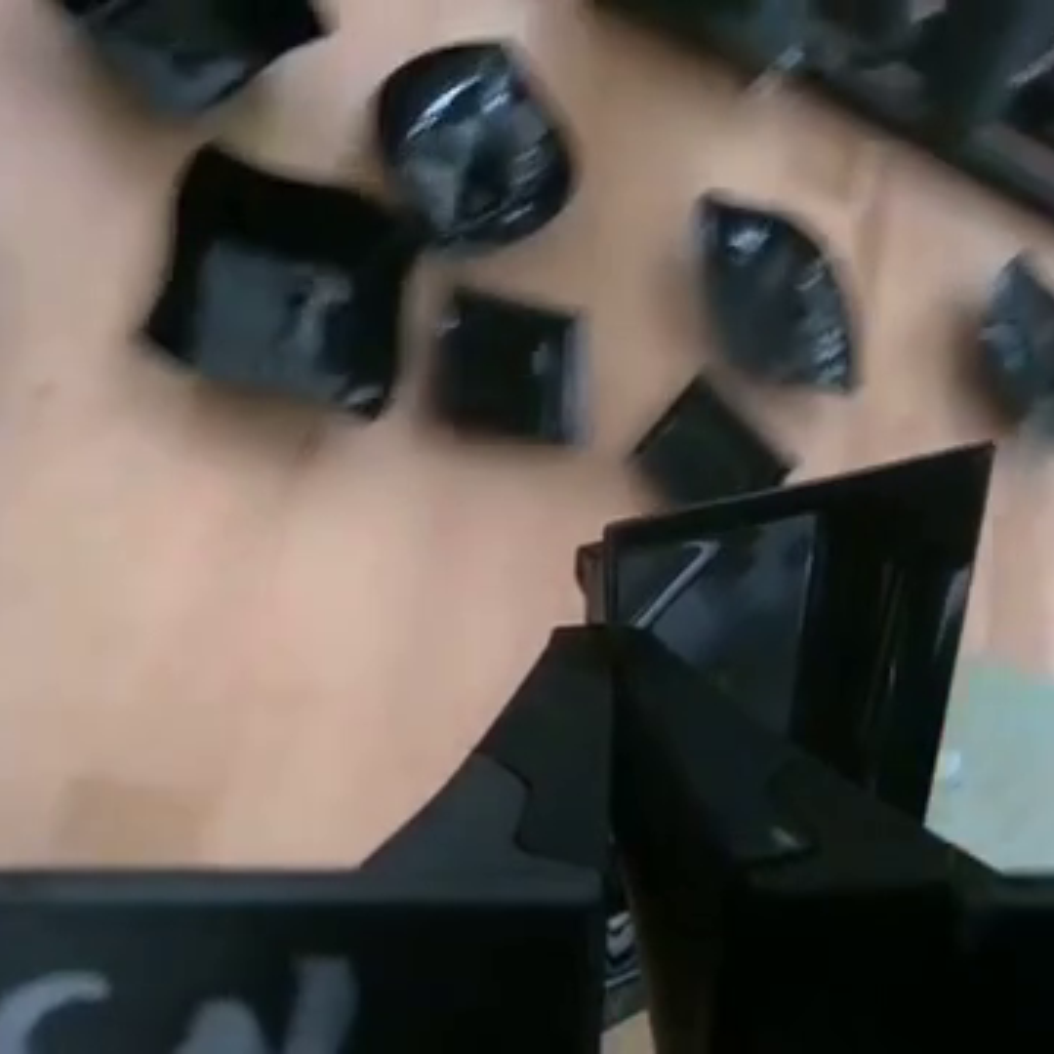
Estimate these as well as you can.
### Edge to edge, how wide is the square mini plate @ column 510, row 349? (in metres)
around 0.060 m

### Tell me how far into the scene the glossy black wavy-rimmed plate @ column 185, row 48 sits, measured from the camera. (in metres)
around 0.353 m

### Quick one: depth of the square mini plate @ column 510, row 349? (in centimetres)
around 38.5 cm

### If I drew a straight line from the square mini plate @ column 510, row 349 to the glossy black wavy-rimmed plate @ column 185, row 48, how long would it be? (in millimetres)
around 165 mm

